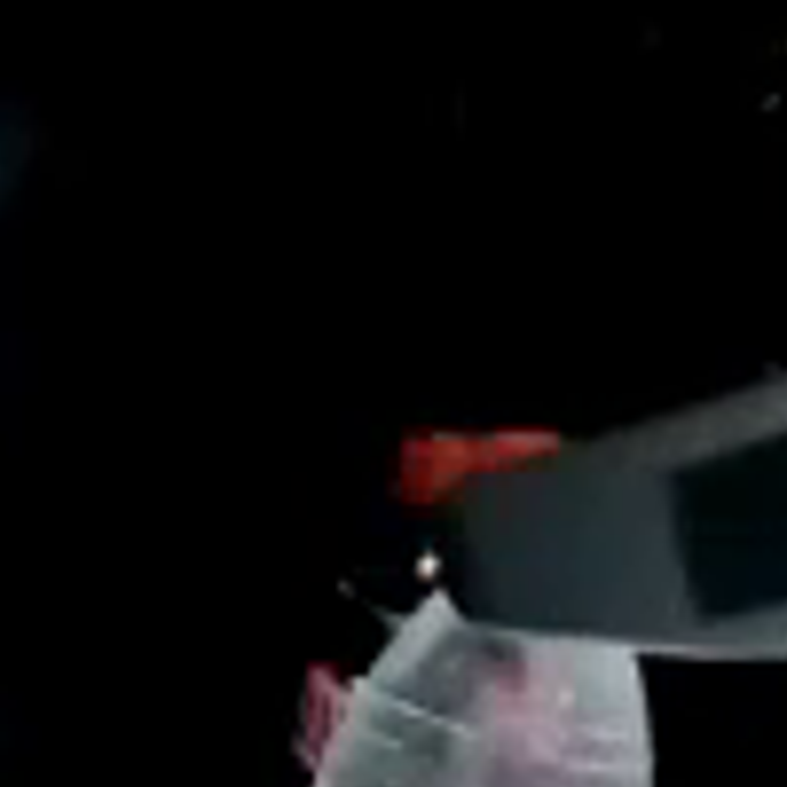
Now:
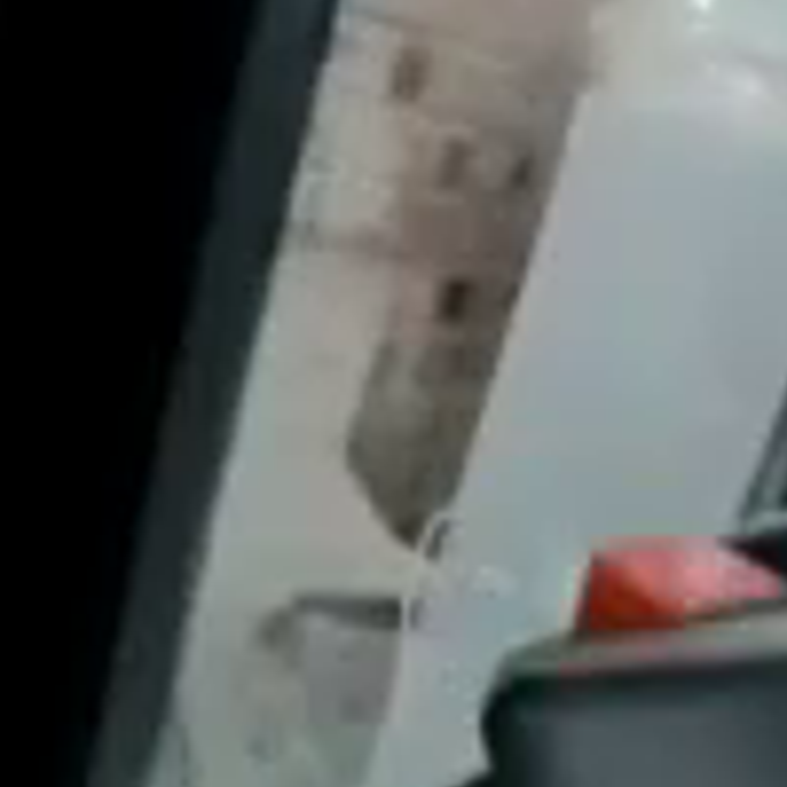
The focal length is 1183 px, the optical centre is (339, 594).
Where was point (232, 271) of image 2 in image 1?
out of view
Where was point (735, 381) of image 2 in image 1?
out of view
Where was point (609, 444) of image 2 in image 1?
out of view
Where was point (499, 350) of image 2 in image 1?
out of view
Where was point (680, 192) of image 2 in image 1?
out of view
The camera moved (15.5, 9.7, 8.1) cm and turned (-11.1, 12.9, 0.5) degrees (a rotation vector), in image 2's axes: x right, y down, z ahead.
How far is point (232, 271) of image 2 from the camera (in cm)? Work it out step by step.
In image 1: out of view, so can't triangulate
Estimated depth ≈ 21.7 cm
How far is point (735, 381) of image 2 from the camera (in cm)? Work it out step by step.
In image 1: out of view, so can't triangulate
Estimated depth ≈ 44.0 cm
